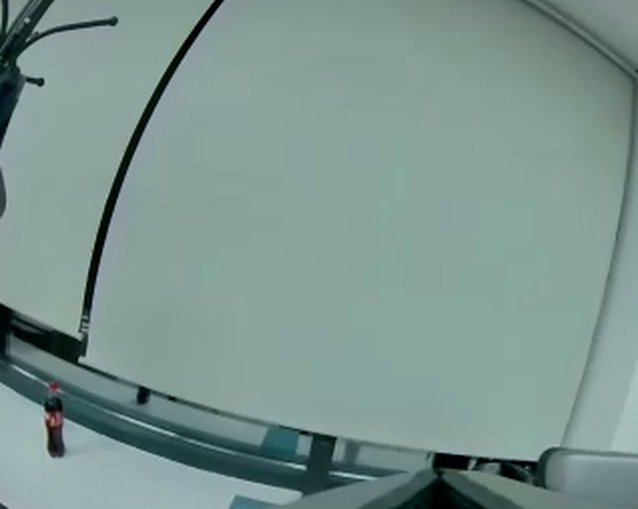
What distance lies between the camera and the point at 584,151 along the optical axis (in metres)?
0.875

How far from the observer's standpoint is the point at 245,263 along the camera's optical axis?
2.997 ft

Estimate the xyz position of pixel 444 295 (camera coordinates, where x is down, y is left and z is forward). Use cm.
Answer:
(11.6, -36.7, 84.7)

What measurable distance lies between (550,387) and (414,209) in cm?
79.1

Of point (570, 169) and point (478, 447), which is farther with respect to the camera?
point (570, 169)

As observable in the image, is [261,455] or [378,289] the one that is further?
[261,455]

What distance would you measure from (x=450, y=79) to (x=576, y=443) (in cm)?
141.9

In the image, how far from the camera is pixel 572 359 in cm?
76.9

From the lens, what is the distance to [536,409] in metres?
0.758

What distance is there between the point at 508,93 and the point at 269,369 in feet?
4.018

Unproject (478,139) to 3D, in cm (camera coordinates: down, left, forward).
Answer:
(-40.8, -49.1, 90.8)

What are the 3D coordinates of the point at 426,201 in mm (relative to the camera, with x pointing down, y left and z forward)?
(-171, -312, 892)

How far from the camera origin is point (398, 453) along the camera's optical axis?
113.7 cm

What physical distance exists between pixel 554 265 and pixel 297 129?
94.8 centimetres

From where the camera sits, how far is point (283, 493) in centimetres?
86.3

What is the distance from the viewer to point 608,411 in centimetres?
60.0

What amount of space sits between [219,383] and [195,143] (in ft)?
2.342

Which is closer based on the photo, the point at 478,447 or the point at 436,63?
the point at 478,447

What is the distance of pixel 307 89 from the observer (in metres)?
0.974

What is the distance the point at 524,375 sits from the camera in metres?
0.782

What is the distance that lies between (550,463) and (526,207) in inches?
39.43
